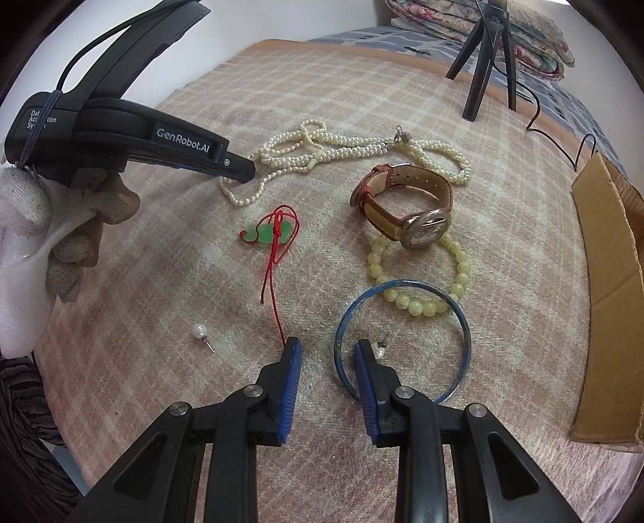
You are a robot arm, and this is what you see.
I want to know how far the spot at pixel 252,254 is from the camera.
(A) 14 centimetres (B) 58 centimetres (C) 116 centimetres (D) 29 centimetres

A

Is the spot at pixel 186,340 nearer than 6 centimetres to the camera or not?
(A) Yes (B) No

B

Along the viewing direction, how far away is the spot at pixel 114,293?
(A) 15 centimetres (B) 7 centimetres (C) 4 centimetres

A

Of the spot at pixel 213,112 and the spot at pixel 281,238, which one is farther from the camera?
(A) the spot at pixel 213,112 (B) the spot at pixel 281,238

A

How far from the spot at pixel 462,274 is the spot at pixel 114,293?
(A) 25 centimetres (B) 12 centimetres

A

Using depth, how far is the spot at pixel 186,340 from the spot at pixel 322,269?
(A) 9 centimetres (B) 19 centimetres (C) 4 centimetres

A

